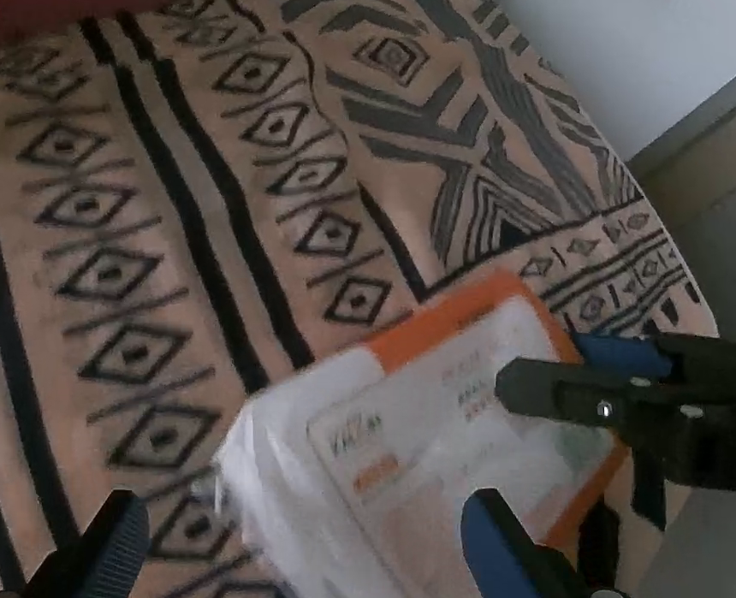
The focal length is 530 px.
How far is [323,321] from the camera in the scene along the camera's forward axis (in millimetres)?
209

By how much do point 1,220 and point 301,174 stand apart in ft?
0.425

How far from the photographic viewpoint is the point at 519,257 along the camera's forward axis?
0.959 feet

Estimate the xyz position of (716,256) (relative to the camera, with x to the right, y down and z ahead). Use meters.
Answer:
(0.936, -0.139, 1.184)

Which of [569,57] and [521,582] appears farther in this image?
[569,57]

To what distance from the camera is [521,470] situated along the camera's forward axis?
163 mm

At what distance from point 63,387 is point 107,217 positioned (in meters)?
0.069

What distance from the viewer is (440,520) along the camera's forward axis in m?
0.140

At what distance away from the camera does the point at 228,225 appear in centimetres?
20.5

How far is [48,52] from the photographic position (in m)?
0.197

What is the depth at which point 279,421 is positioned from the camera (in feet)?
0.427

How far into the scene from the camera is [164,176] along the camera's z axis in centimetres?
19.9

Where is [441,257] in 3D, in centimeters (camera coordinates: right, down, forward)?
(3.6, -2.1, 25.9)

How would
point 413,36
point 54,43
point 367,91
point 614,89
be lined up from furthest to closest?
point 614,89 → point 413,36 → point 367,91 → point 54,43

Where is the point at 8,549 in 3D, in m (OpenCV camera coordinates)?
(-0.105, 0.072, 0.115)

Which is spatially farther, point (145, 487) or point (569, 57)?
point (569, 57)

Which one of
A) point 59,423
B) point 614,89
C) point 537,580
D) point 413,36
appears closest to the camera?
point 537,580

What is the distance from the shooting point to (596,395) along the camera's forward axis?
0.150 meters

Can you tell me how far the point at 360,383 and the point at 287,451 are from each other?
0.029 meters

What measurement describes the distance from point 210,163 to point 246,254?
0.149ft

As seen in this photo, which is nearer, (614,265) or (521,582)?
(521,582)

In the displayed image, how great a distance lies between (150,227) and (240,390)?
72 mm

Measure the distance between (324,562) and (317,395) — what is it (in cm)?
4.5
